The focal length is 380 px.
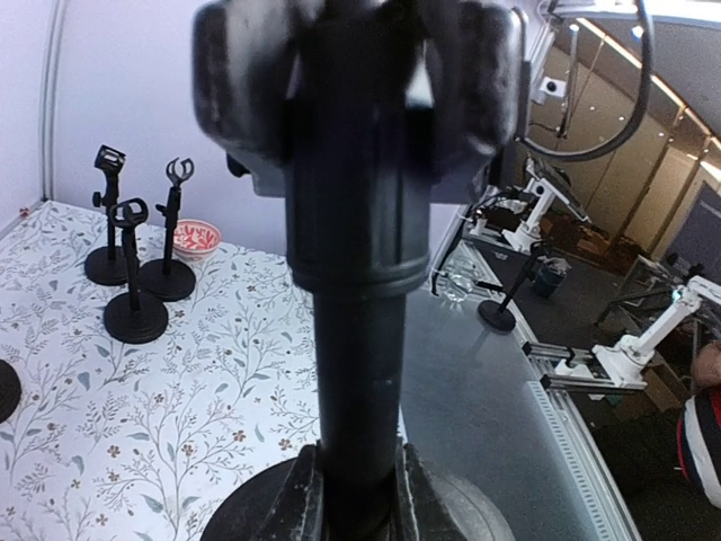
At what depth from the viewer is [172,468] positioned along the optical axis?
385 millimetres

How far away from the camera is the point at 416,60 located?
0.160 ft

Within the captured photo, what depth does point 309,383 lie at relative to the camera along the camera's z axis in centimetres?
58.1

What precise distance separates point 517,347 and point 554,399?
0.545 feet

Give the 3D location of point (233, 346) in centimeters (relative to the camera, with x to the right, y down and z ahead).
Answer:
(-19.9, 13.1, 59.0)

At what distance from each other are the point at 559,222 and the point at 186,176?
4203mm

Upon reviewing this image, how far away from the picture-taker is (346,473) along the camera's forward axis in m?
0.07

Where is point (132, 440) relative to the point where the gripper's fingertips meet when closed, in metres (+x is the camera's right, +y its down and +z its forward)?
(-0.282, 0.167, 0.297)

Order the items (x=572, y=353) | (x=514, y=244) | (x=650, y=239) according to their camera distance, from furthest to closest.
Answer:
(x=650, y=239), (x=514, y=244), (x=572, y=353)

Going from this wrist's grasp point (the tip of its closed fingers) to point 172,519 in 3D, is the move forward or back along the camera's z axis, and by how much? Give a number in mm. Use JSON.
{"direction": "forward", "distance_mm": 239}

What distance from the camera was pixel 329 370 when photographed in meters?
0.07

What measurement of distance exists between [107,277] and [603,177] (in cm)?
451.7

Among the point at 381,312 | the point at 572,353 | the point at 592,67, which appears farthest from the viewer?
the point at 592,67

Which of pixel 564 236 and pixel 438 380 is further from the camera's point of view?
pixel 564 236

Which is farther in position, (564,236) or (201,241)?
(564,236)

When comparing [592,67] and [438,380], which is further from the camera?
[592,67]

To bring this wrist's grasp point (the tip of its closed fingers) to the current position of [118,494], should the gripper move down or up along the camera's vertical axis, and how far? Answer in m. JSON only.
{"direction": "down", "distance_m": 0.210}

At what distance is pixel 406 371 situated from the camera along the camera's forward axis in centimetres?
68.0

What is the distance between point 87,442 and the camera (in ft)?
1.18

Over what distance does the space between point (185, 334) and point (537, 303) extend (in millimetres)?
2867

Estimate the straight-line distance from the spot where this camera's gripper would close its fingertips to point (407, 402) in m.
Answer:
0.56

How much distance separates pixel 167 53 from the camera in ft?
2.10

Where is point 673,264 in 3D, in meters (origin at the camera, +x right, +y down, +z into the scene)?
(3.341, -0.012, 3.116)

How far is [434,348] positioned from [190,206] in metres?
0.63

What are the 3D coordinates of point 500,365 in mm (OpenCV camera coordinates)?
(315, 220, 786)

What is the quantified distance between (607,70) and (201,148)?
4123mm

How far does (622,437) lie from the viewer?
75.0cm
